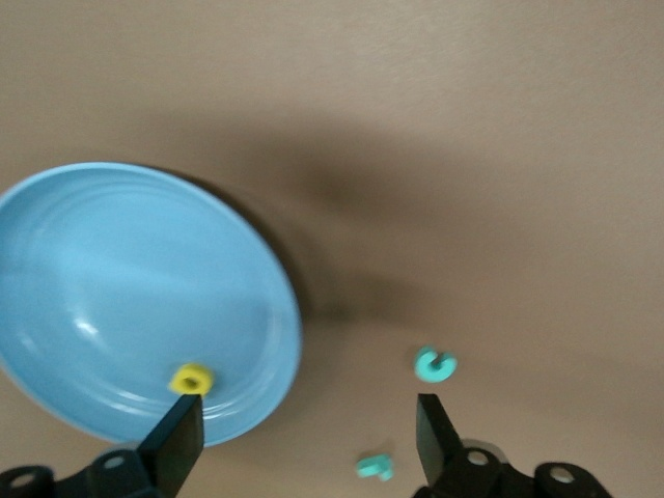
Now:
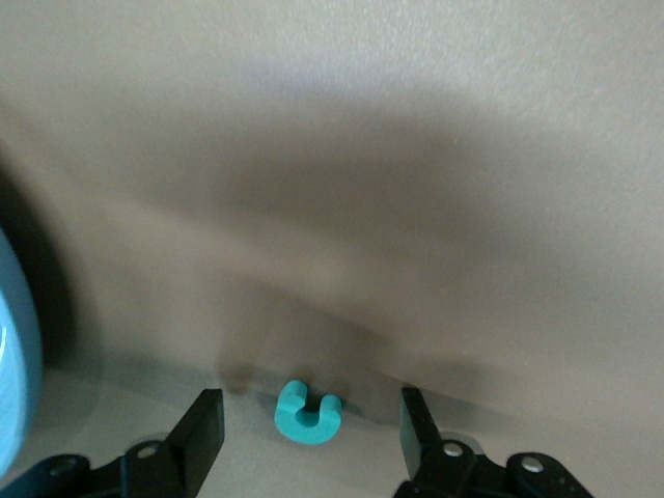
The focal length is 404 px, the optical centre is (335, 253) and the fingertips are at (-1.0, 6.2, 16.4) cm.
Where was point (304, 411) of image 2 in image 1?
[434, 362]
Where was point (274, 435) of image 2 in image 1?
[410, 382]
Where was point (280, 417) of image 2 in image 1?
[418, 367]
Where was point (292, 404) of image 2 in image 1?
[426, 358]
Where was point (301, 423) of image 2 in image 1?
[431, 370]
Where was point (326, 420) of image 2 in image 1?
[448, 365]
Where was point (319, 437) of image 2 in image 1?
[443, 375]
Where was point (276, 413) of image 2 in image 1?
[415, 365]
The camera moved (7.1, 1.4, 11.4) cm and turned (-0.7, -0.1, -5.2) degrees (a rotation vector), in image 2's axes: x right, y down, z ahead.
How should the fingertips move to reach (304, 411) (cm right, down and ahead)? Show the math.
In image 1: (434, 362)
Lens distortion: small
Without the rotation = (434, 362) rotated by (0.7, 0.1, 5.2) degrees = (424, 365)
Parallax in x = 424 - 304 = 120 px
Pixels from centre = 424 - 335 = 89 px
Depth = (focal length × move right - pixels from centre × move ahead) / parallax = (404 × 7.1 - 89 × 11.4) / 120 = (2868.4 - 1014.6) / 120 = 1853.8 / 120 = 15.4 cm
Right of the camera = (x - centre x) × depth / focal length = (304 - 335) × 15.4 / 404 = -1.2 cm
Down from the camera = (y - centre y) × depth / focal length = (411 - 253) × 15.4 / 404 = 6.0 cm
Offset = (right, down, depth) - fingertips = (-1.2, 6.0, 15.4) - (-1.0, 6.2, 16.4) = (-0.2, -0.2, -1.0) cm
Would the fingertips close on that exact spot? yes
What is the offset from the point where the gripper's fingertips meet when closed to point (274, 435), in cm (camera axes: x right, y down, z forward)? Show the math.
In image 1: (410, 382)
Lens distortion: small
Without the rotation = (410, 382) rotated by (0.7, 0.1, 5.2) degrees = (399, 383)
Parallax in x = 399 - 274 = 125 px
Pixels from centre = 399 - 335 = 64 px
Depth = (focal length × move right - pixels from centre × move ahead) / parallax = (404 × 7.1 - 64 × 11.4) / 125 = (2868.4 - 729.6) / 125 = 2138.8 / 125 = 17.1 cm
Right of the camera = (x - centre x) × depth / focal length = (274 - 335) × 17.1 / 404 = -2.6 cm
Down from the camera = (y - centre y) × depth / focal length = (435 - 253) × 17.1 / 404 = 7.7 cm
Offset = (right, down, depth) - fingertips = (-2.6, 7.7, 17.1) - (-1.0, 6.2, 16.4) = (-1.6, 1.5, 0.7) cm
Would the fingertips close on that exact spot? maybe
